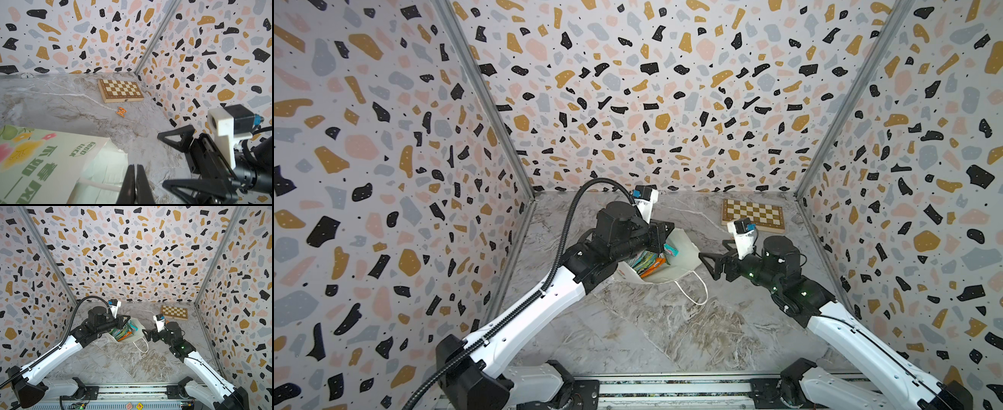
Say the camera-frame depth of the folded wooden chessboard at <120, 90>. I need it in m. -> roughly 0.613 m
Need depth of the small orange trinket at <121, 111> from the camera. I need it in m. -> roughly 0.554 m
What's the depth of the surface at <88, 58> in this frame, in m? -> roughly 0.581 m
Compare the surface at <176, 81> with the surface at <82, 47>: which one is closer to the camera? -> the surface at <82, 47>
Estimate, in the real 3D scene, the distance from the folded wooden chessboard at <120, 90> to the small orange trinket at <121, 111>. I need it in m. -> roughly 0.118 m
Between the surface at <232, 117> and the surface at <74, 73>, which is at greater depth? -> the surface at <74, 73>
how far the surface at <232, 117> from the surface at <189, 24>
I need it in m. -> roughly 0.630 m
